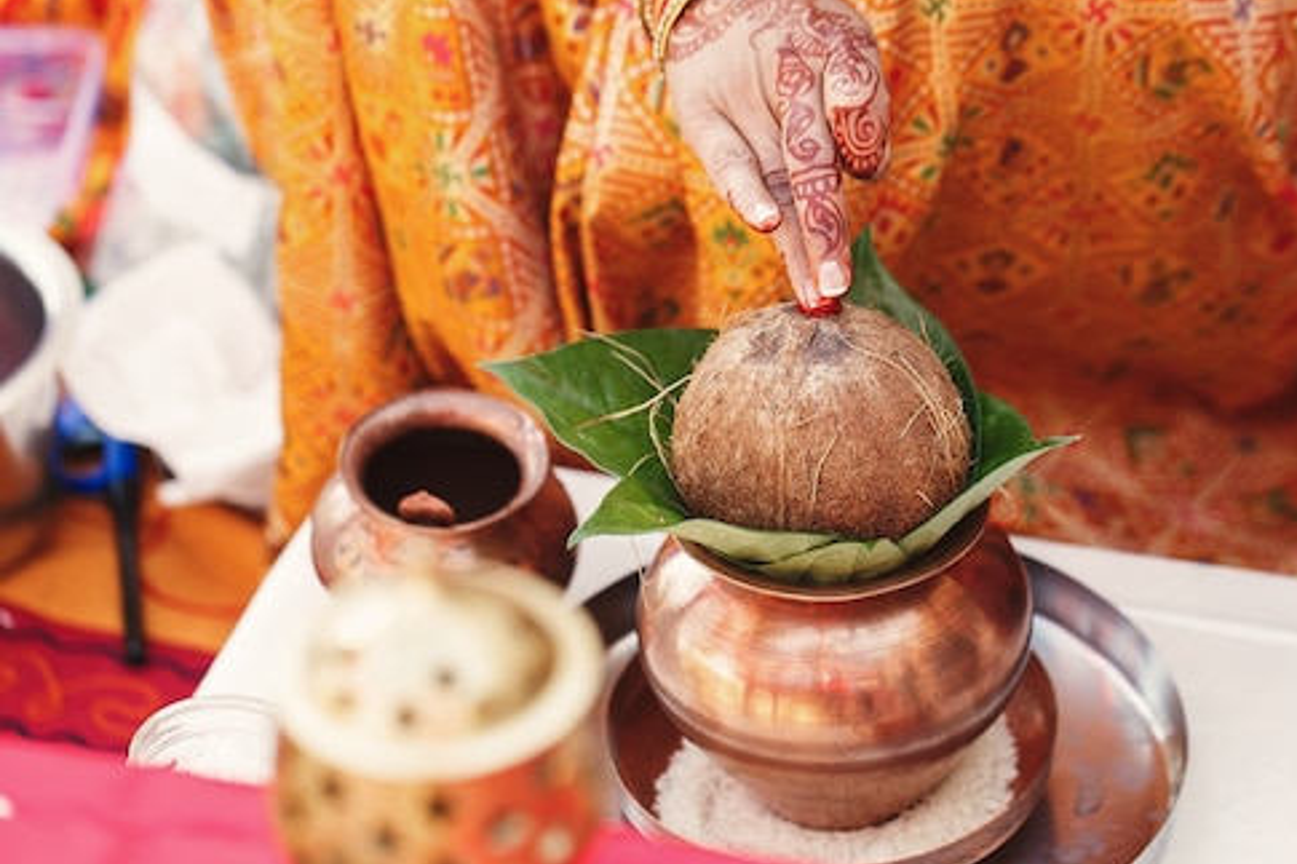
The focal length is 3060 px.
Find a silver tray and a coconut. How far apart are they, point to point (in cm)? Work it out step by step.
Silver tray: at (1084, 758), depth ≈ 119.5 cm
Coconut: at (819, 426), depth ≈ 105.9 cm
Offset across the image ≈ 16.6 cm
Depth offset = 119.5 - 105.9 = 13.6 cm
Total distance = sqrt(offset across the image^2 + depth offset^2) = sqrt(16.6^2 + 13.6^2) = 21.5 cm
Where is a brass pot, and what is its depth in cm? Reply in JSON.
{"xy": [838, 672], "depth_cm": 106.8}
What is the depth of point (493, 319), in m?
1.514
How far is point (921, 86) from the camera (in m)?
1.408
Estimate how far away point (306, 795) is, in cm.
66.8
